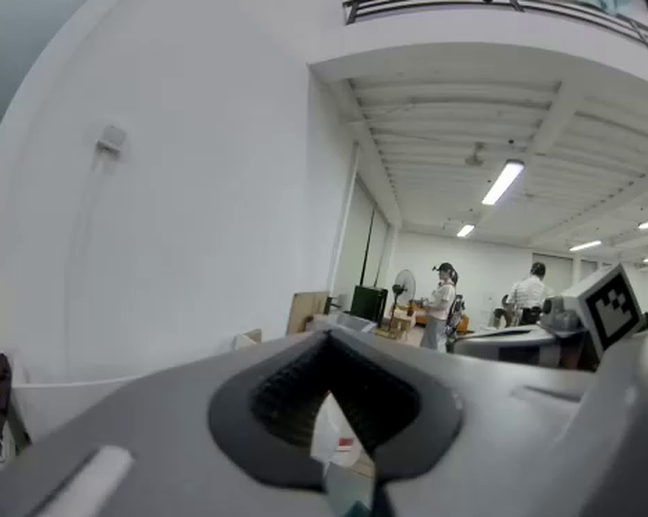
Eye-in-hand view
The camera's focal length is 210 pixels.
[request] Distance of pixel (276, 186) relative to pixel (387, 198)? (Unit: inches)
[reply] 128.5 inches
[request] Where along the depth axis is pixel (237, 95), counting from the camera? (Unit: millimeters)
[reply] 796 millimeters
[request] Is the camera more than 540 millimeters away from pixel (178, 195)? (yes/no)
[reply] yes
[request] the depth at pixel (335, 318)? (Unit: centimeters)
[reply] 190.9 centimeters
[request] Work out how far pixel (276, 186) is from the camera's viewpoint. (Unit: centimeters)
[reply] 119.9 centimeters
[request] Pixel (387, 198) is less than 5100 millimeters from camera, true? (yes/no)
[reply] yes
